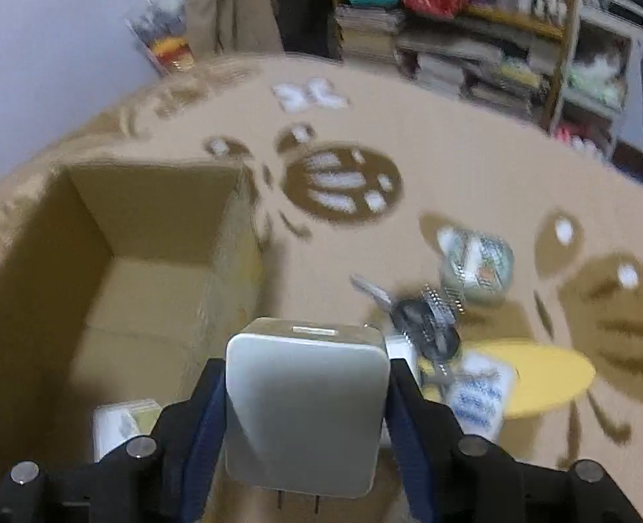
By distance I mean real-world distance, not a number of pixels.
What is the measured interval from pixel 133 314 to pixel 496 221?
1.055ft

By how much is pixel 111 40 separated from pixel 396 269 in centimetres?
128.2

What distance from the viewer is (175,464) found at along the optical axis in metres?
0.07

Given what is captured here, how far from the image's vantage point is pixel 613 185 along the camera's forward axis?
0.39 meters

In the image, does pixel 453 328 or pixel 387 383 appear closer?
pixel 387 383

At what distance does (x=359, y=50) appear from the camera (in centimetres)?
111.8

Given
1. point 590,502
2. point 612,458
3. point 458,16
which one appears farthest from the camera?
point 458,16

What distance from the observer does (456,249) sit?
0.30 metres

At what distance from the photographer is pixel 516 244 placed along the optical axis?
330mm

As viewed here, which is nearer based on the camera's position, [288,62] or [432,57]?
[288,62]

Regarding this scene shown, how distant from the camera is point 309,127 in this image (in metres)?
0.44

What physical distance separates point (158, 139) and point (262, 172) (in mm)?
163

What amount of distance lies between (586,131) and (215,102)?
1.07 metres

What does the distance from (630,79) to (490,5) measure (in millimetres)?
524

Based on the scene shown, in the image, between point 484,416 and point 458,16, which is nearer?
point 484,416

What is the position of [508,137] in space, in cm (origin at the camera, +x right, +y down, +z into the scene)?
(22.8, -15.0, 44.0)

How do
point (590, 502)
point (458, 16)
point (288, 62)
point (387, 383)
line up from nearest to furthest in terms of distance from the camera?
point (590, 502)
point (387, 383)
point (288, 62)
point (458, 16)

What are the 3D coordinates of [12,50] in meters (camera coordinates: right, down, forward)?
(-0.901, -0.627, 0.813)

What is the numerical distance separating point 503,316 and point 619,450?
0.468 ft

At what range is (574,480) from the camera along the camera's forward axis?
6.1cm

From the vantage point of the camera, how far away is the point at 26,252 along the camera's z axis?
0.701ft

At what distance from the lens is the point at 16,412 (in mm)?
197

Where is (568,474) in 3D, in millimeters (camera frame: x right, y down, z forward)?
(54, 45, 67)
